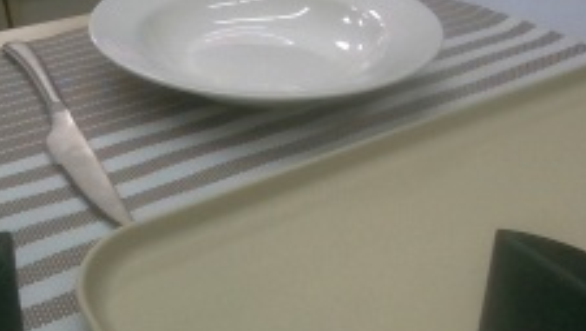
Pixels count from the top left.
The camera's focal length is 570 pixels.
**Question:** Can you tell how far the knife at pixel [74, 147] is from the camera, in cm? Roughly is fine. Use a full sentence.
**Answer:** The distance between the lens and the knife at pixel [74, 147] is 28 cm.

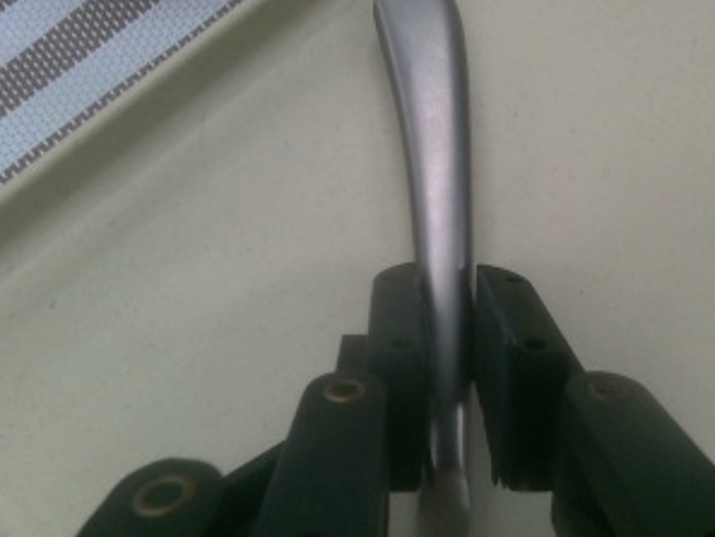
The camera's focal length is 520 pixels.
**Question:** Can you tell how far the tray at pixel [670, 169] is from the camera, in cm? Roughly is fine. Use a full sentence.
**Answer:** The distance between the lens and the tray at pixel [670, 169] is 12 cm.

